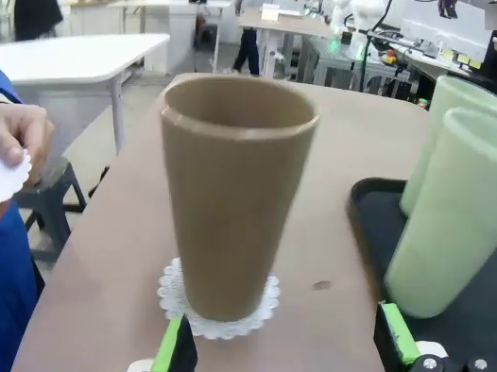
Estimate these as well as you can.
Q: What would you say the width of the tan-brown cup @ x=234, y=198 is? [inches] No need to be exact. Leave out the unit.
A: 3
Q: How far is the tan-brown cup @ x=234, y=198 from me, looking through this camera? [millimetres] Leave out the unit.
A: 166
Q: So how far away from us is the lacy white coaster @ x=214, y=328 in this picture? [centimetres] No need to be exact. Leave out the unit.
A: 24
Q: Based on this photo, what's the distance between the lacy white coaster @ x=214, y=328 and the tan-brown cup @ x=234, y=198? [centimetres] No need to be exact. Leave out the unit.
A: 12
